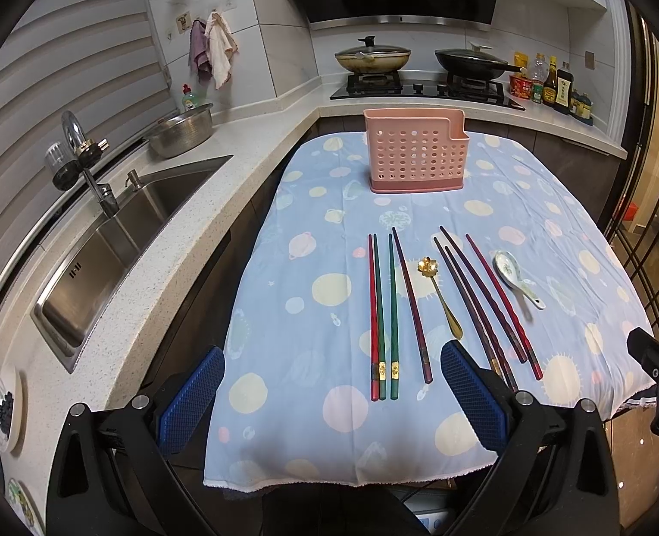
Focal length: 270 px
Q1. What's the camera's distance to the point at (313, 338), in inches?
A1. 11.7 in

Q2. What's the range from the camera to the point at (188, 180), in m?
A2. 0.615 m

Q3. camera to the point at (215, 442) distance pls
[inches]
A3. 8.8 in

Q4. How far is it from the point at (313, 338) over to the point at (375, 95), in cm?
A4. 89.1 cm

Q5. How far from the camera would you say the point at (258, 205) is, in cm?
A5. 54.2 cm

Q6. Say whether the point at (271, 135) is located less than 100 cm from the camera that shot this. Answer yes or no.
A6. yes

